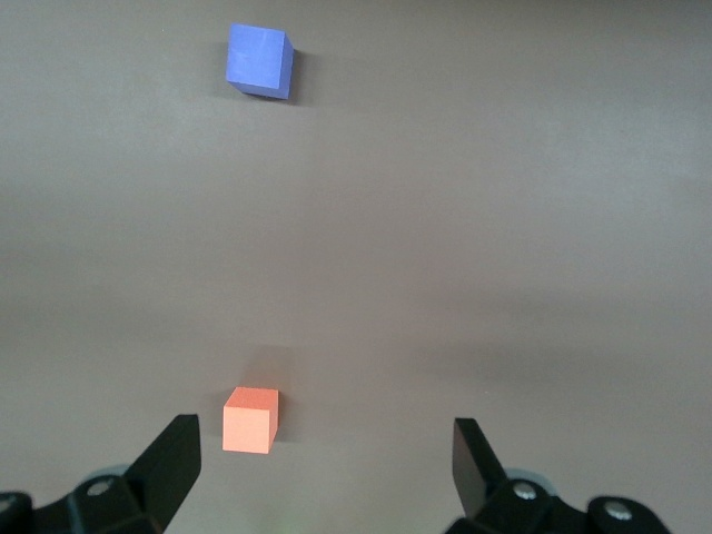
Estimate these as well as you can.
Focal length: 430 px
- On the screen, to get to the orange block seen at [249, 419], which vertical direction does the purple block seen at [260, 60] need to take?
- Down
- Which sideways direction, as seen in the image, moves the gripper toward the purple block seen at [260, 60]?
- Left
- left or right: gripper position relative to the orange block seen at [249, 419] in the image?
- Right
